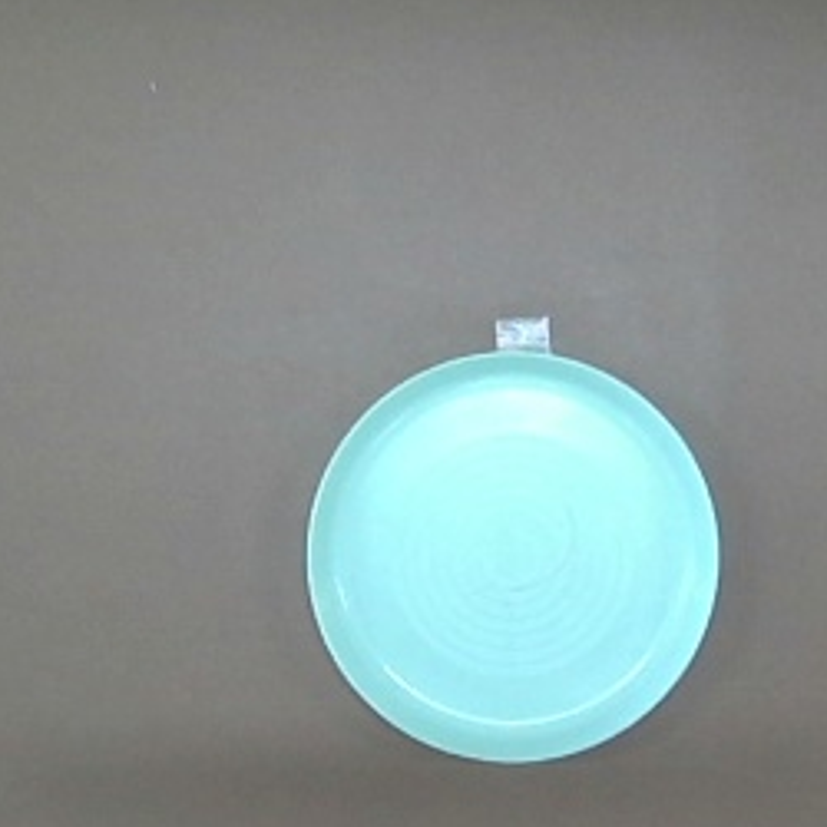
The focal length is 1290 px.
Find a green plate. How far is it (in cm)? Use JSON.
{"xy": [511, 521], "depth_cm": 58.9}
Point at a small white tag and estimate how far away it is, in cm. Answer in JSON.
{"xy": [511, 332], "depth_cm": 59.1}
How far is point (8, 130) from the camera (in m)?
0.591
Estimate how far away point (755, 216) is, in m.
0.589
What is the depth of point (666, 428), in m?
0.576
